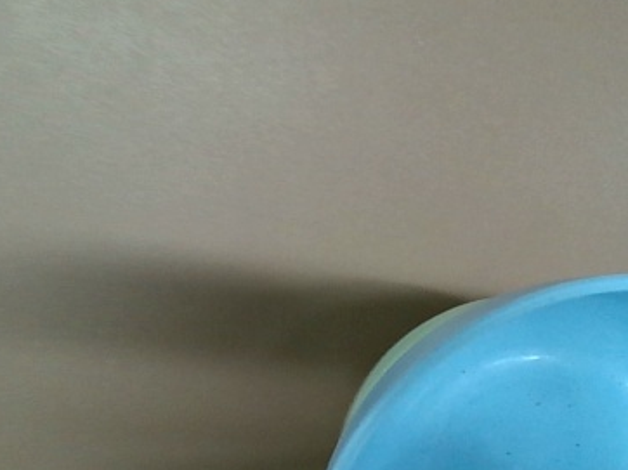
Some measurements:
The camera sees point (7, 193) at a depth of 24 cm.
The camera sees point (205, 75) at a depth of 25 cm.
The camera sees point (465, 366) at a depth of 18 cm.
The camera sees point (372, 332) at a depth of 26 cm.
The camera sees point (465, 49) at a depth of 26 cm.
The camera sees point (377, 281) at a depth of 26 cm.
